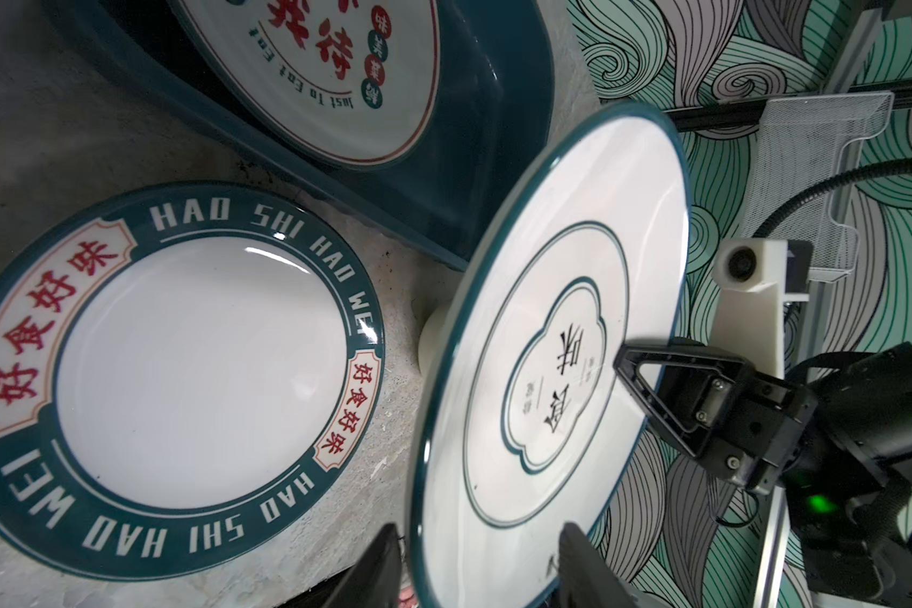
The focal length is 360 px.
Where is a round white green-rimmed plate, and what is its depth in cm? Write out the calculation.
Pixel: (177, 334)
Opposite edges: (177, 184), (177, 575)
Apparent size = 575 − 184 = 391 px
True size ≈ 18.5 cm
Distance = focal length × true size ÷ apparent size = 360 × 18.5 ÷ 391 = 17.0 cm
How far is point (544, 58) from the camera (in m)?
0.373
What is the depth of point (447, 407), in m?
0.094
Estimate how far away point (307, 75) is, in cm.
22.0
